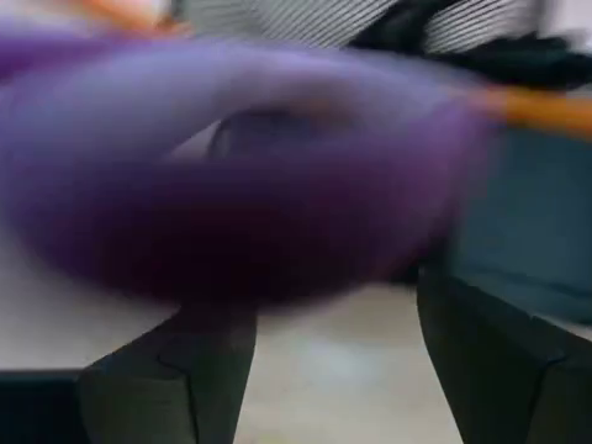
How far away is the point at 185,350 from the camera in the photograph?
63mm

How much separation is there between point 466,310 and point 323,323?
146mm

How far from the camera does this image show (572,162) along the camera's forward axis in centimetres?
19.8

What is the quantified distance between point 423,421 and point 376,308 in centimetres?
6.4

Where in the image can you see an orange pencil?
[567, 114]

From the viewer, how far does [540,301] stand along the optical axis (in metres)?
0.20

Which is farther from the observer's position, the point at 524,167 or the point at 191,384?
the point at 524,167

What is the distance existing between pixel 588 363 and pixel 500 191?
16.4 centimetres

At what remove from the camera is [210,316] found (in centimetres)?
7.6

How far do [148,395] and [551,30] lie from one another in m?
0.25

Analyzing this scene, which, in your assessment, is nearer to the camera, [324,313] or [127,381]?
[127,381]

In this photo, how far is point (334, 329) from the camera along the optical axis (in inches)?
8.53

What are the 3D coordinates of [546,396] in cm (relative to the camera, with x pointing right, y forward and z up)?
(3.7, 5.7, -2.6)

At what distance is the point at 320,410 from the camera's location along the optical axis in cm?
21.7

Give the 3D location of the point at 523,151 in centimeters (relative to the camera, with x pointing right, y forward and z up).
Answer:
(11.8, 20.2, 3.7)

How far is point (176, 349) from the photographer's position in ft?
0.21

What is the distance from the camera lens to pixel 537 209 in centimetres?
20.0

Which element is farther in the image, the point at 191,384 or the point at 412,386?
the point at 412,386
